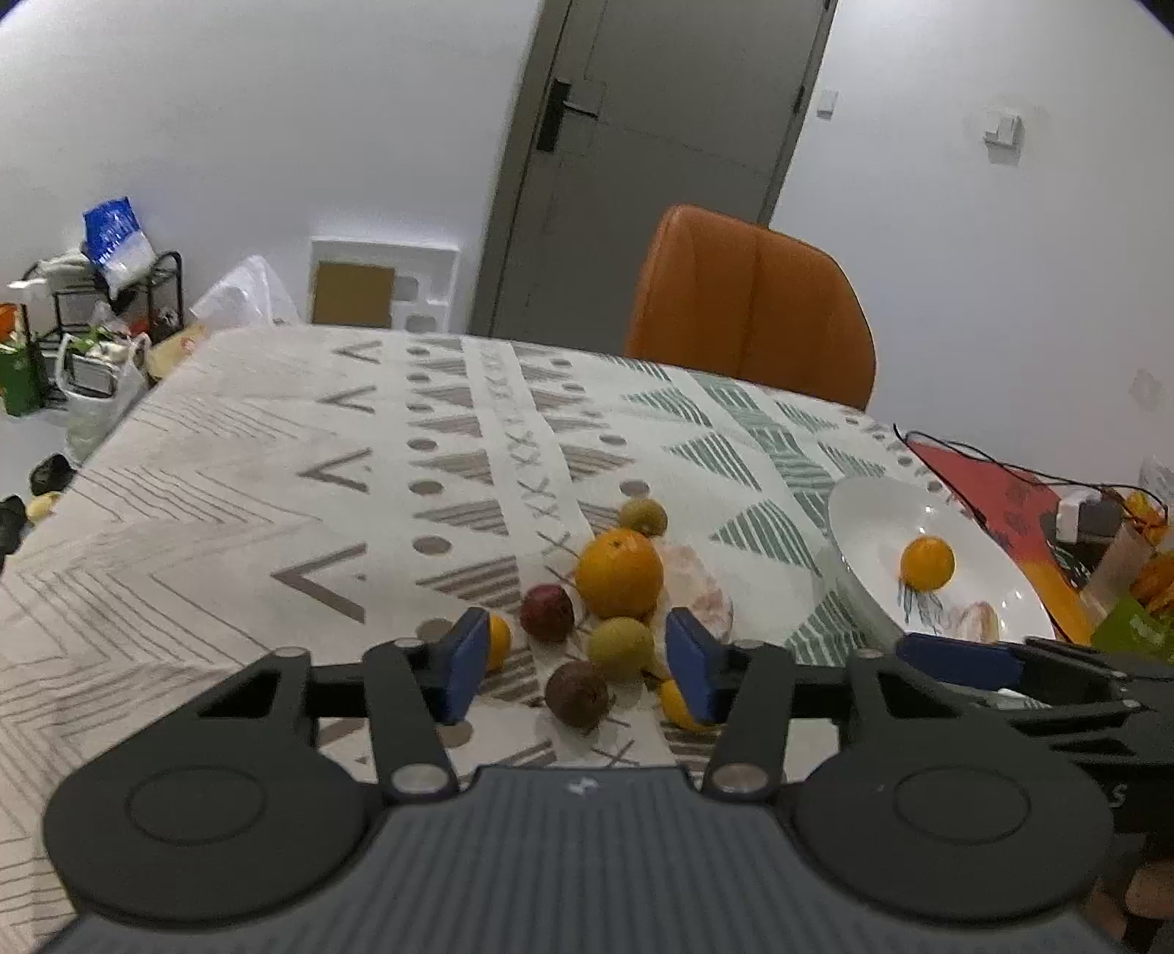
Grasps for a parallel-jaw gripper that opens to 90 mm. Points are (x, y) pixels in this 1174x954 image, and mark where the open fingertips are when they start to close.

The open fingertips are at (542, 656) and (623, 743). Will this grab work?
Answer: Yes

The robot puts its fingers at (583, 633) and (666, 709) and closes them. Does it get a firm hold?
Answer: No

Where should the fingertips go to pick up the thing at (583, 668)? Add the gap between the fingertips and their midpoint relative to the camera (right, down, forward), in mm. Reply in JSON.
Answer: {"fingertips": [[506, 685], [637, 714]], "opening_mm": 54, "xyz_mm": [-4, 84, 206]}

